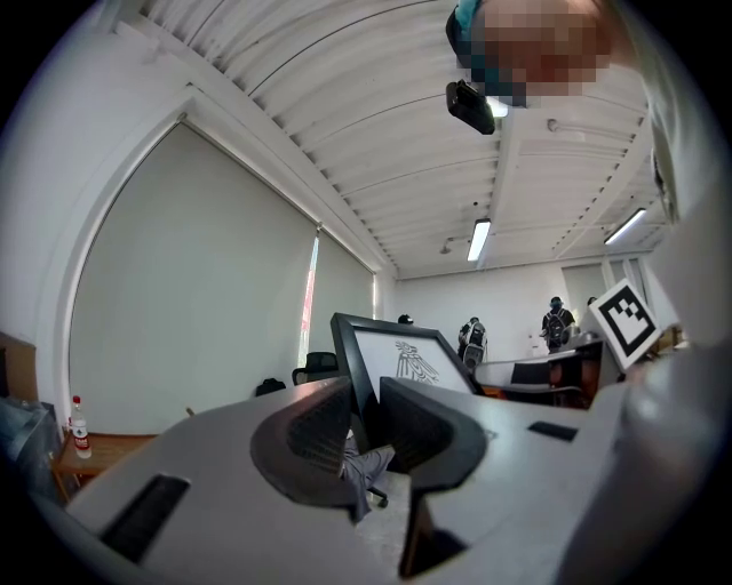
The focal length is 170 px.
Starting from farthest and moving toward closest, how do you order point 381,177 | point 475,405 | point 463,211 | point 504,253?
1. point 504,253
2. point 463,211
3. point 381,177
4. point 475,405

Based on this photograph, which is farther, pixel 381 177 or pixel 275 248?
pixel 381 177

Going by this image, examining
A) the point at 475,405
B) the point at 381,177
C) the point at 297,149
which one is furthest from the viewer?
the point at 381,177

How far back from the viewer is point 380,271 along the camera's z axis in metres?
3.56

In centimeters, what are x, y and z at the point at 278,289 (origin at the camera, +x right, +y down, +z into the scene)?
(-80.2, -2.9, 147.9)

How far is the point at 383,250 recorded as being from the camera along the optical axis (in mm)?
3400

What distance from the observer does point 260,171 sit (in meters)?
1.24

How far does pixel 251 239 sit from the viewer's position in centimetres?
123.9

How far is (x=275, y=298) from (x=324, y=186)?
1.35m

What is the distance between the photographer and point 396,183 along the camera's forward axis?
181.6 cm

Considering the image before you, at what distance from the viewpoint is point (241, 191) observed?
1136 mm

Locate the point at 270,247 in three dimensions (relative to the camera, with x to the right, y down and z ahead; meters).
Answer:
(-0.865, -0.412, 1.418)

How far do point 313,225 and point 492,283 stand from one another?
12.680ft

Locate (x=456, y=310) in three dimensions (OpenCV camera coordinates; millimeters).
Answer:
(2034, 391, 3608)

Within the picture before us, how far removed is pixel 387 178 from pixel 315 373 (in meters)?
2.17

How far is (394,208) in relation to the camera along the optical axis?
7.361ft

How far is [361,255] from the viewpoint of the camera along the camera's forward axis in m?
2.94

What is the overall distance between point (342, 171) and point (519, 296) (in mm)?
4204

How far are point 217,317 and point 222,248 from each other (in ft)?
1.61

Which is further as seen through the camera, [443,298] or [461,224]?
[443,298]

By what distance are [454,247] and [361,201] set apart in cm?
211.5

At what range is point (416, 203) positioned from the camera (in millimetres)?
2139

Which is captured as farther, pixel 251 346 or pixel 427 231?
pixel 427 231
